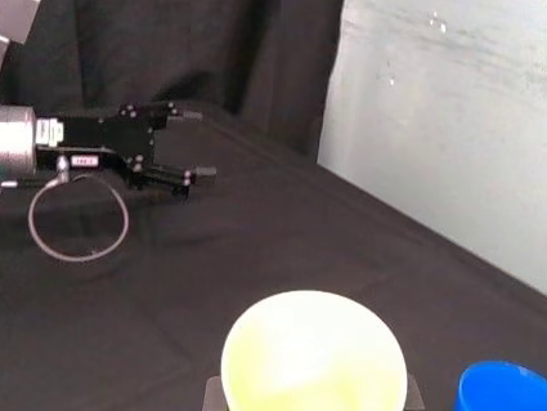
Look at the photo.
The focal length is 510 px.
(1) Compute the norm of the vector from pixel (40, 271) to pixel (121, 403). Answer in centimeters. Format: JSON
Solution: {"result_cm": 18.0}
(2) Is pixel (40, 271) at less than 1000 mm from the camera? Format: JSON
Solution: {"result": true}
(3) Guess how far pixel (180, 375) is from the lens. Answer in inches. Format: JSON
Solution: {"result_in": 14.6}
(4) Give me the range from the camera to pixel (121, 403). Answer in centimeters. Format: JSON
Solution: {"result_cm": 34.5}
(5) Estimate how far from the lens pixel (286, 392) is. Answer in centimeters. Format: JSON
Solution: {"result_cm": 18.2}
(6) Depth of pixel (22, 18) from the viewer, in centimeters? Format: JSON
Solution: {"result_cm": 33.0}
